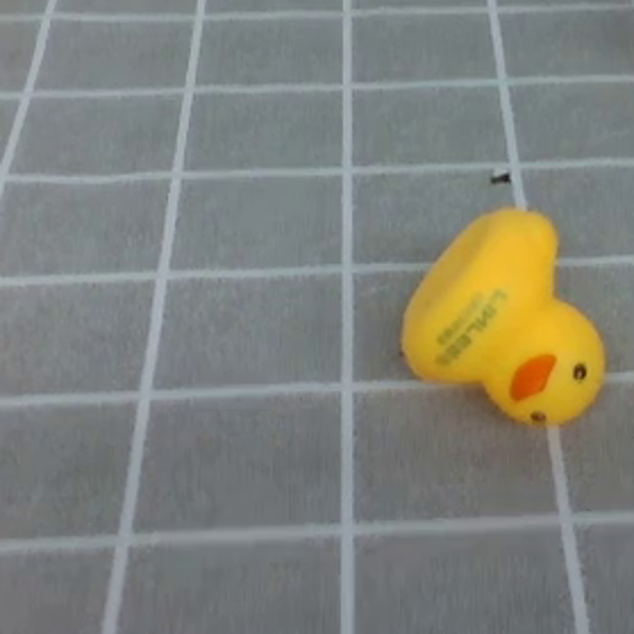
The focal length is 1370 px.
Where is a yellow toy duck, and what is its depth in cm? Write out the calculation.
Location: (503, 321)
Edges: (427, 272), (605, 352)
Apparent size = √((605 − 427)² + (352 − 272)²) = 195 px
Physical size ≈ 4.8 cm
Distance from the camera = focal length × physical size ÷ apparent size = 1370 × 4.8 ÷ 195 = 33.7 cm
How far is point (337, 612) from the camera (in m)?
0.298
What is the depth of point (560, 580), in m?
0.304
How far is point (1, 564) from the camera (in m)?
0.306
